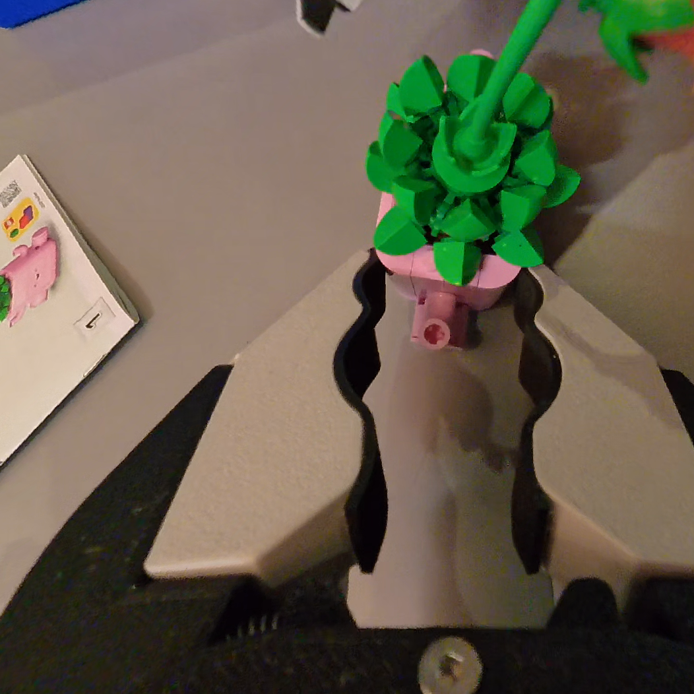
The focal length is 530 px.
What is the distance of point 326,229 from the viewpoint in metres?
0.200

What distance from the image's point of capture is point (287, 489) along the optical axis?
0.077m

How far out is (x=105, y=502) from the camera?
3.15 inches

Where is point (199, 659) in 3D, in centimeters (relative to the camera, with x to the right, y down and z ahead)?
(-1.3, 3.0, 5.8)

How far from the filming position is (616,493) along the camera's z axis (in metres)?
0.067

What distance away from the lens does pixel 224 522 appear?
0.244 ft

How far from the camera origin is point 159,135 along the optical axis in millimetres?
256

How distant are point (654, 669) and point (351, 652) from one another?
0.029 m

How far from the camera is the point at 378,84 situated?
0.208m

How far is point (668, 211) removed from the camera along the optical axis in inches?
5.64

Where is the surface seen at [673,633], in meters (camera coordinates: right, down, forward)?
(0.036, 0.031, 0.054)

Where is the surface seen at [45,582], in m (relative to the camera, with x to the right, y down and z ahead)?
(-0.033, 0.026, 0.072)

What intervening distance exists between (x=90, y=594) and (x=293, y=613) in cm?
2.3

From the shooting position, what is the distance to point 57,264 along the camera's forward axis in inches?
9.86
